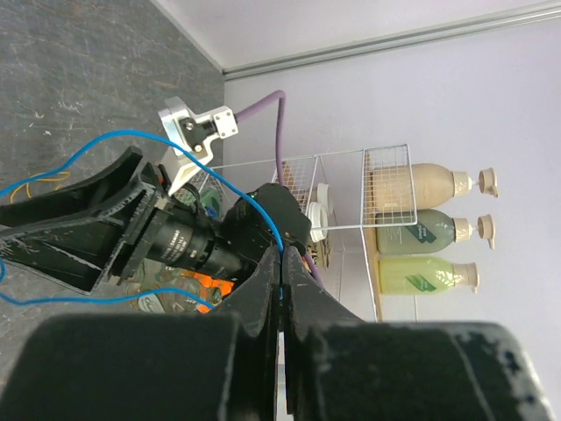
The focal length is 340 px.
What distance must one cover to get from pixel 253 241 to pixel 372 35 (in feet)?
2.605

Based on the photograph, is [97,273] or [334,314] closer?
[334,314]

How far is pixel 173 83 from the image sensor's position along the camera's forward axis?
2.490ft

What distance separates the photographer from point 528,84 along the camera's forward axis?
77.6 cm

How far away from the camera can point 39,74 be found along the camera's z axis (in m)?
0.469

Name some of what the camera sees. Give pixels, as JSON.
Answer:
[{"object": "blue cable", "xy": [278, 239]}]

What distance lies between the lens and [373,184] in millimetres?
622

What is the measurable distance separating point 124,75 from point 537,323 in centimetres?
94.9

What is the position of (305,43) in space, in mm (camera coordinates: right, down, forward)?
(51, -444, 904)

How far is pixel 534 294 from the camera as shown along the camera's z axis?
71.4 cm

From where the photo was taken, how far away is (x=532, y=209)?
2.422ft

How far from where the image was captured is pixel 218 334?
0.122 feet

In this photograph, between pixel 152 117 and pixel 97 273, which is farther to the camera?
pixel 152 117

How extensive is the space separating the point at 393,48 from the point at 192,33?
51.3cm

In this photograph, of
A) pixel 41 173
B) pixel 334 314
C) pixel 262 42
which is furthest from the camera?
pixel 262 42

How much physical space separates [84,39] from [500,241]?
88.9cm

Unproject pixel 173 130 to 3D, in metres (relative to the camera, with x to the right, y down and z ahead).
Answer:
(-0.086, -0.063, 0.264)

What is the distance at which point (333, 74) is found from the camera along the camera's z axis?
93.4 cm
